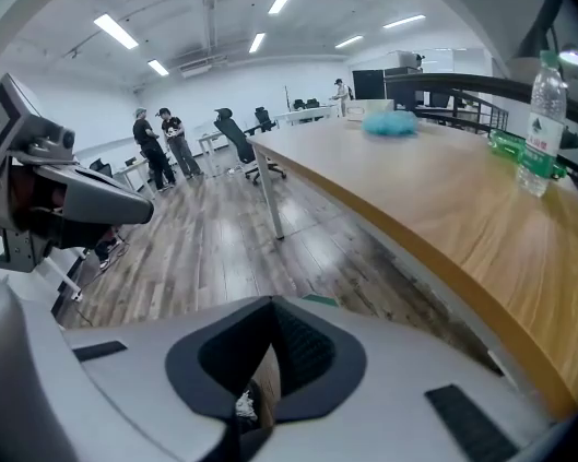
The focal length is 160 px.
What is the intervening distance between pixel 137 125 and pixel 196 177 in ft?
5.286

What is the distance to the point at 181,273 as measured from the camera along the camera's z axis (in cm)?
108.1

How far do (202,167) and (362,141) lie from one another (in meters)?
4.037

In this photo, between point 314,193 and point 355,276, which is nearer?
point 355,276

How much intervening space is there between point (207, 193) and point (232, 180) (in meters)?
0.444

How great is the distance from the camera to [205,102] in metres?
3.782

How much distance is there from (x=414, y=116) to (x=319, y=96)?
5.933 meters

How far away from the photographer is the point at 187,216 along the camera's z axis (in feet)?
5.669

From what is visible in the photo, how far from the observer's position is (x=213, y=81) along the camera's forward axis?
348.9cm

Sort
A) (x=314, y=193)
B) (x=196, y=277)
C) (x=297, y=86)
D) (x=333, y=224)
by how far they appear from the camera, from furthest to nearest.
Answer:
(x=297, y=86)
(x=314, y=193)
(x=333, y=224)
(x=196, y=277)

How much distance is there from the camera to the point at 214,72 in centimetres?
333.6

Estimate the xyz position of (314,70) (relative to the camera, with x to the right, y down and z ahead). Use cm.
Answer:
(98.3, -526.2, 399.3)

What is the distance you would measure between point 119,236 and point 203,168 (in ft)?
7.856

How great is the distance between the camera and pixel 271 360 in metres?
0.651

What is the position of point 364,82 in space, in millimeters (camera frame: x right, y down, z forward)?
(967, -1748, 1453)

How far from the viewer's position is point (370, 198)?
0.179m

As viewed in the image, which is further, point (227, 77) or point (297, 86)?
point (297, 86)

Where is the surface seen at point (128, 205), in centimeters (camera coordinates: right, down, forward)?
(-12.7, -1.7, 9.5)

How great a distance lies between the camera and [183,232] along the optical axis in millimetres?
1507

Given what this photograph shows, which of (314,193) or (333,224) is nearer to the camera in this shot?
(333,224)

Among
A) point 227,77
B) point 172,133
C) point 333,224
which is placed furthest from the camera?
point 227,77

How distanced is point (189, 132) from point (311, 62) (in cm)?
470.5

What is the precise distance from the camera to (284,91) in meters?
4.239
